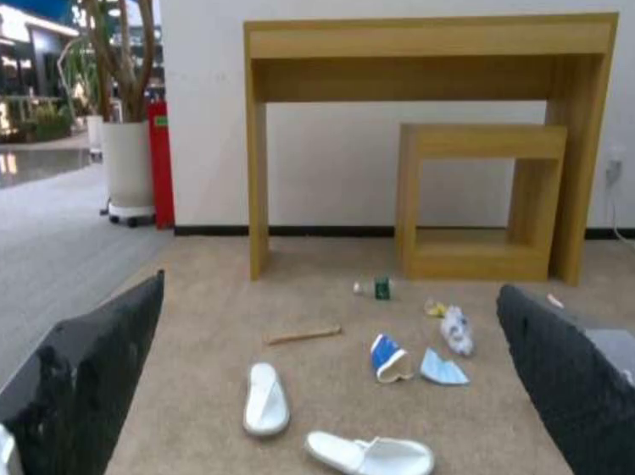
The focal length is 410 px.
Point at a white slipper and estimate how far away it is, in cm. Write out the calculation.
Location: (387, 461)
Edges: (310, 453), (433, 467)
Size in pixels = √((433 - 310)² + (467 - 453)²) = 124 px
Real size ≈ 23.5 cm
Distance from the camera = focal length × real size / size in pixels = 410 × 23.5 / 124 = 77.7 cm
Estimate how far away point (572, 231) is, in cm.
160.5
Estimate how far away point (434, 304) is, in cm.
140.5
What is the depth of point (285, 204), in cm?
223.7
